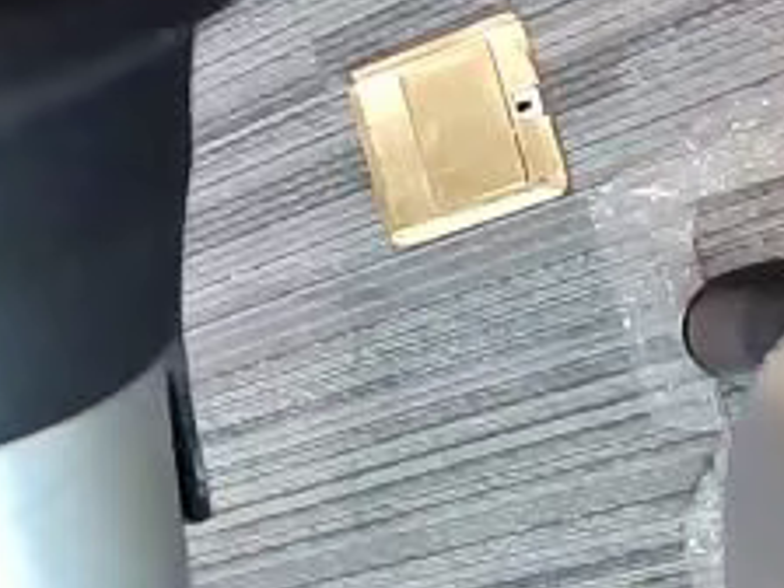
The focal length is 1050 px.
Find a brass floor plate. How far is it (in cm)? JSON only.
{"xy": [456, 131], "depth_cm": 63.1}
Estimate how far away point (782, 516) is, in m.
0.158
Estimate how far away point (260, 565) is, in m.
0.666
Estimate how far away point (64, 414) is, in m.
0.071
